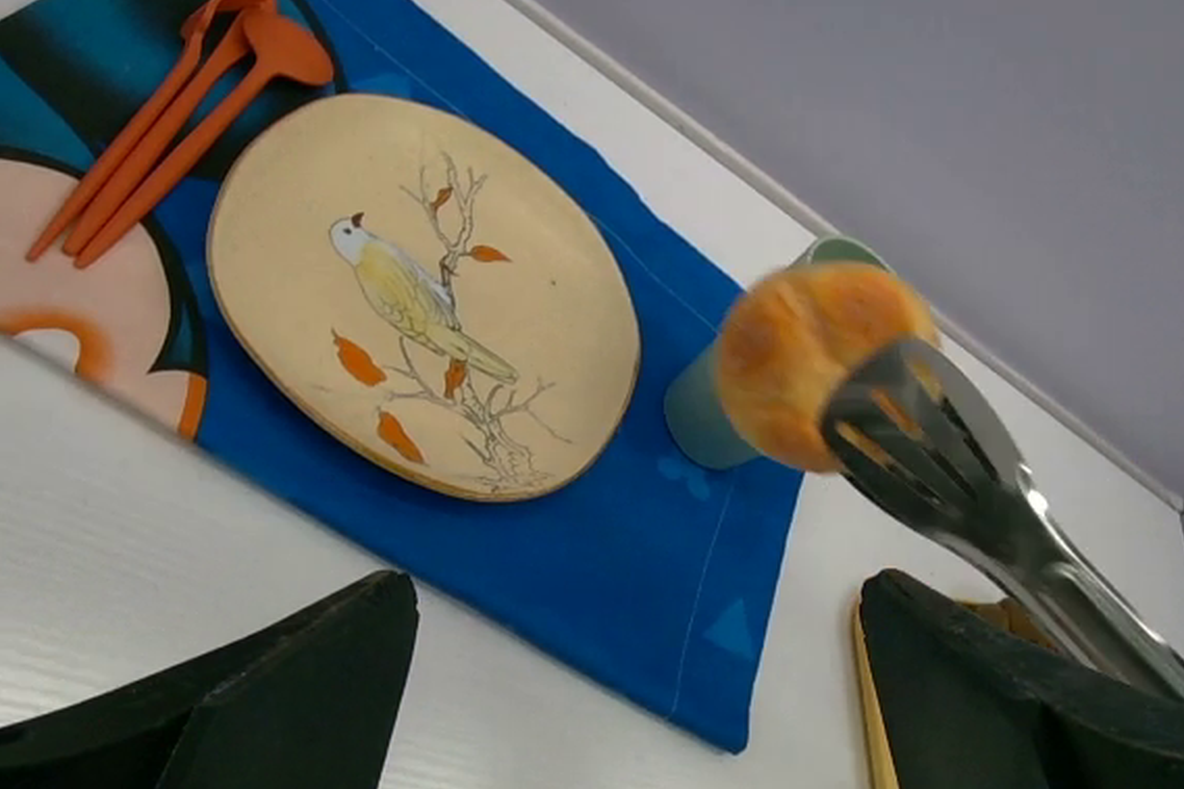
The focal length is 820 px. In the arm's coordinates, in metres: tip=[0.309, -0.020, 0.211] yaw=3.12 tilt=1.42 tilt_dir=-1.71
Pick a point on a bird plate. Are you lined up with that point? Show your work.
Bird plate: pixel (410, 282)
Where the gripper would land if lowered vertically: (327, 749)
Gap right in the image ≈ -0.005 m (as if seen from straight overhead; perspective puts the point's pixel right of the landing spot)
Gap up in the image ≈ 0.204 m
Image right, in the arm's axes = (cos(yaw), sin(yaw)) = (cos(3.12), sin(3.12)) = (-1.000, 0.022)
Image up, in the arm's axes = (-sin(yaw), cos(yaw)) = (-0.022, -1.000)
Move = gap right × image right + gap up × image up = -0.005 × (-1.000, 0.022) + 0.204 × (-0.022, -1.000) = (0.001, -0.204) m
Target = tip + move = (0.309, -0.020) + (0.001, -0.204) = (0.310, -0.224) m
Distance to move = √(0.001² + (-0.204)²) = 0.204 m
Lined up (within 0.02 m)? 0.204 ≥ 0.02, so no
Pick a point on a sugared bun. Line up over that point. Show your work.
Sugared bun: pixel (810, 323)
Where the gripper would land if lowered vertically: (327, 749)
Gap right in the image ≈ 0.067 m
Gap up in the image ≈ 0.099 m
Image right, in the arm's axes = (cos(yaw), sin(yaw)) = (cos(3.12), sin(3.12)) = (-1.000, 0.022)
Image up, in the arm's axes = (-sin(yaw), cos(yaw)) = (-0.022, -1.000)
Move = gap right × image right + gap up × image up = 0.067 × (-1.000, 0.022) + 0.099 × (-0.022, -1.000) = (-0.069, -0.098) m
Target = tip + move = (0.309, -0.020) + (-0.069, -0.098) = (0.240, -0.118) m
Distance to move = √((-0.069)² + (-0.098)²) = 0.120 m
Lined up before moving (within 0.02 m)? 0.120 ≥ 0.02, so no
